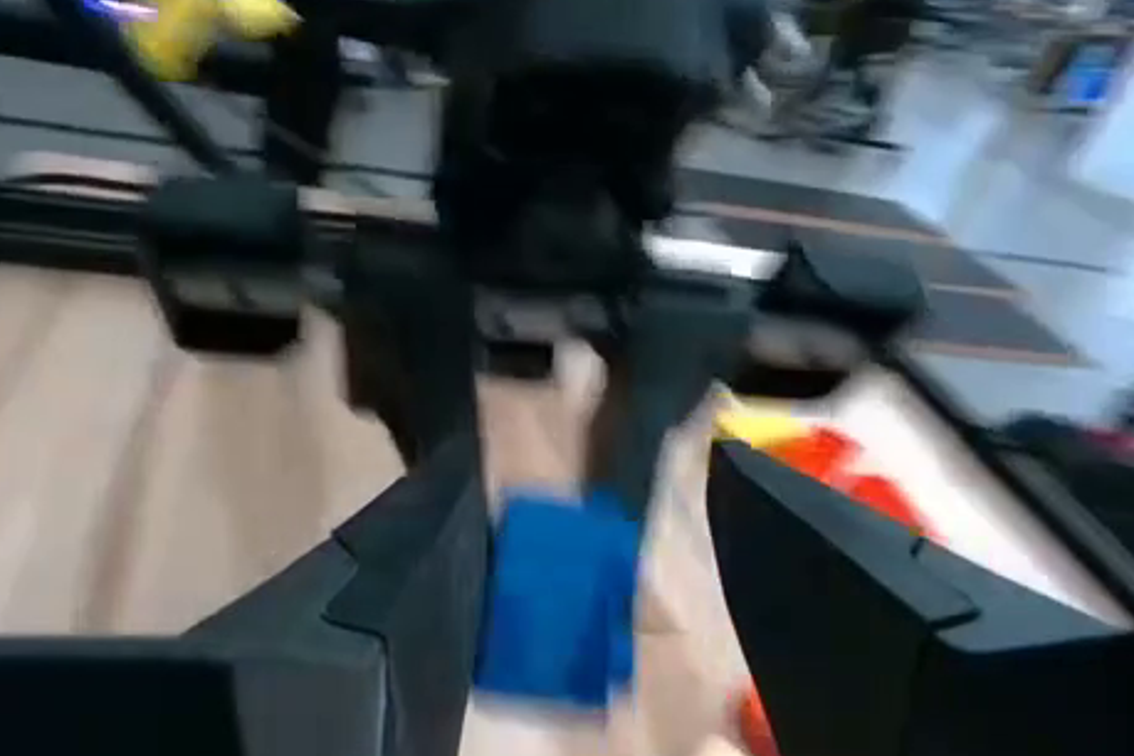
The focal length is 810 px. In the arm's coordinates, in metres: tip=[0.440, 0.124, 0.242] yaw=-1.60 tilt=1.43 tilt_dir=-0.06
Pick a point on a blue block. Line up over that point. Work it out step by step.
Blue block: pixel (552, 596)
Where the gripper would land: (558, 600)
Offset right in the image: about -0.001 m
Offset up in the image: about 0.001 m
Image right, in the arm's axes = (cos(yaw), sin(yaw)) = (cos(-1.60), sin(-1.60)) = (-0.029, -1.000)
Image up, in the arm's axes = (-sin(yaw), cos(yaw)) = (1.000, -0.029)
Move = offset right * image right + offset up * image up = -0.001 * (-0.029, -1.000) + 0.001 * (1.000, -0.029) = (0.001, 0.001) m
Target = tip + move = (0.440, 0.124) + (0.001, 0.001) = (0.441, 0.125) m
Distance to move = sqrt(0.001^2 + 0.001^2) = 0.001 m
Lined up to begin with (within 0.02 m)? 0.001 < 0.02, so yes
